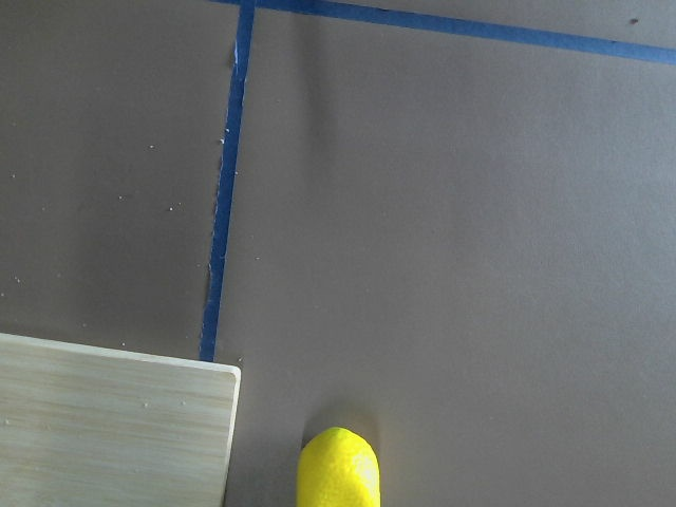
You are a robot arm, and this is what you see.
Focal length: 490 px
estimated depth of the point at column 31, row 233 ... 32.3 cm
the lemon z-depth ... 28.8 cm
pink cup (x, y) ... No pink cup visible
